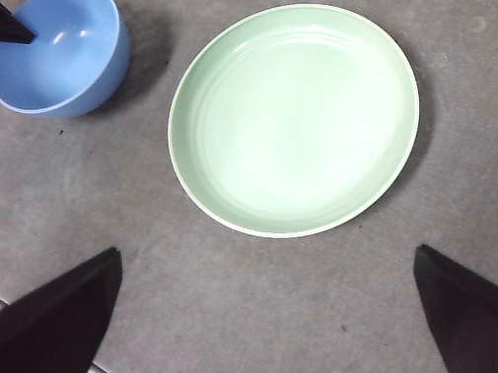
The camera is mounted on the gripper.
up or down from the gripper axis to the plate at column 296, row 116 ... Down
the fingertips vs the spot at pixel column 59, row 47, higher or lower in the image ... Lower
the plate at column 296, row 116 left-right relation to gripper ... Right
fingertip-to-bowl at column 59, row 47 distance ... 41.5 cm
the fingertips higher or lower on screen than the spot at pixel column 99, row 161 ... Lower
